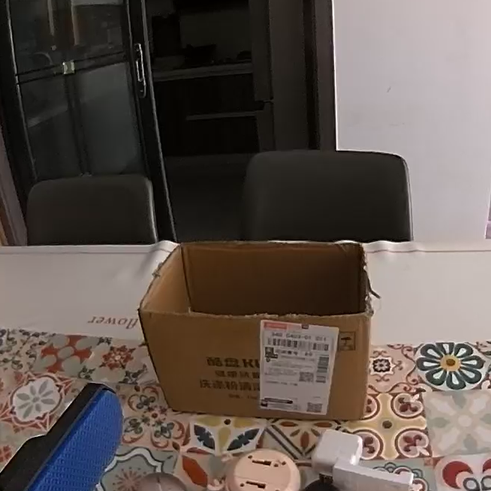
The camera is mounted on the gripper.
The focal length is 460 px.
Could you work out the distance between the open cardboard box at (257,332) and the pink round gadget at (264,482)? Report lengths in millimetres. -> 147 millimetres
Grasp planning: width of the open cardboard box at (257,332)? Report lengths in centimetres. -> 23.1 centimetres
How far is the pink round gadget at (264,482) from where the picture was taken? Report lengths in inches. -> 15.7 inches
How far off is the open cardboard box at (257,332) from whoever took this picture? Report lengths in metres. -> 0.443 metres
